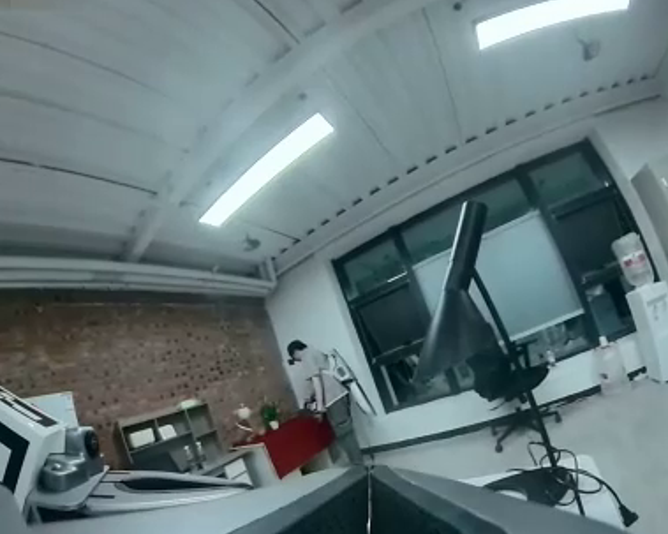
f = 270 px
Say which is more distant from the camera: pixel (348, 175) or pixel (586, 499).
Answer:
pixel (348, 175)
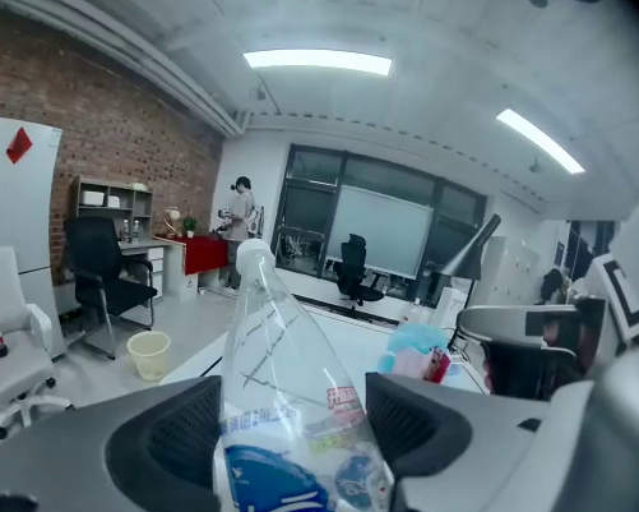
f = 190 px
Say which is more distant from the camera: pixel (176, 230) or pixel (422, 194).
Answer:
pixel (422, 194)
